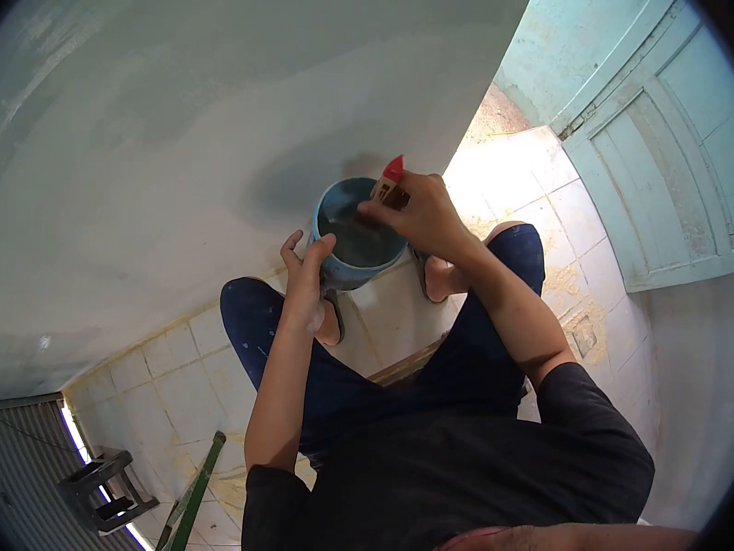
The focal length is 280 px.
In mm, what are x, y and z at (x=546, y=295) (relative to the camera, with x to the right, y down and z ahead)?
(681, 76, 909)

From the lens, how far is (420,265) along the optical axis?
89.5cm

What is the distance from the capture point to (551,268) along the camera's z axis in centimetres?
94.3

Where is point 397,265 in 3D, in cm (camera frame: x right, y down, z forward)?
(10.0, -3.2, 92.6)

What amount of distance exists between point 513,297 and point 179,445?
1.282 m

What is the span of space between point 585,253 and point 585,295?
18.0 centimetres

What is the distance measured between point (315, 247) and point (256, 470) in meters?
0.327

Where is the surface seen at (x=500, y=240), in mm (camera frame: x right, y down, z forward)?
(211, -54, 408)

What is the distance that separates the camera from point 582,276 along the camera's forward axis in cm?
92.9

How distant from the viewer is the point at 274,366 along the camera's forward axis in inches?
13.85

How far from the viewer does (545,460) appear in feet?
0.650

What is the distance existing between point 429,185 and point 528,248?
0.208 metres

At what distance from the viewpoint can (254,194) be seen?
44.9 centimetres

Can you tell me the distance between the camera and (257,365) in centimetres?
38.9

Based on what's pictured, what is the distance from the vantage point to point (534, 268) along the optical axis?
0.382 m

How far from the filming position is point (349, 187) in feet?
1.313

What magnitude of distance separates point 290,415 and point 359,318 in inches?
22.21

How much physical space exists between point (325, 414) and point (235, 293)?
0.260 meters
